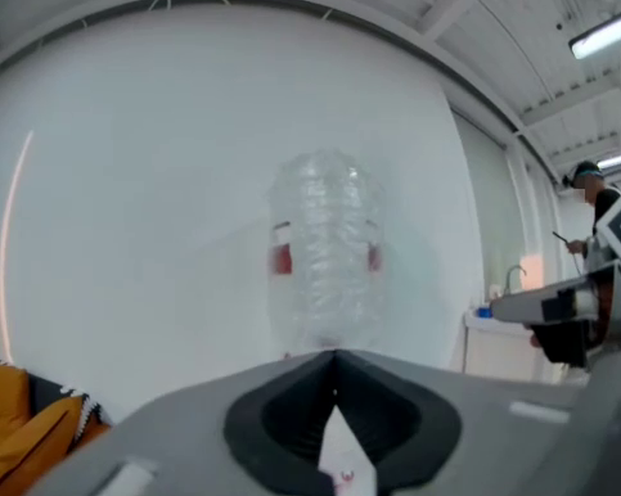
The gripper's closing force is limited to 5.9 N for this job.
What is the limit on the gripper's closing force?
The closing force is limited to 5.9 N.
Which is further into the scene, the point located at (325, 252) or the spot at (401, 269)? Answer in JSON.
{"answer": "spot at (401, 269)"}
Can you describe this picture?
A wide-angle view past a dark gripper shows a clear, ribbed plastic-looking object with red patches in front of a white wall, with orange cushions at the lower left and a person at the right edge.
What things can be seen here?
A gripper, a clear plastic-looking object, a white wall, orange cushions, a faucet, ceiling lights and a person.
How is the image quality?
Bright but slightly blurry, with wide-angle distortion.
